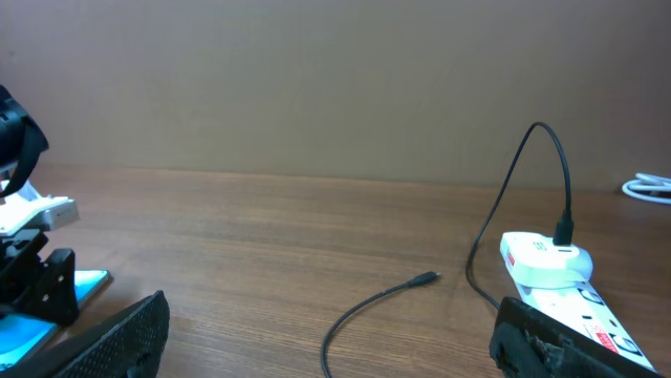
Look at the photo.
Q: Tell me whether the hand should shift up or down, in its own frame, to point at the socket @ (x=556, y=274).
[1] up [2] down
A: 2
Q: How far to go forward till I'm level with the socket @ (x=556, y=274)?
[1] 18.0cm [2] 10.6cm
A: 1
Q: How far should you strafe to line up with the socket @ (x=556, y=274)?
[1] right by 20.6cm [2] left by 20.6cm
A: 1
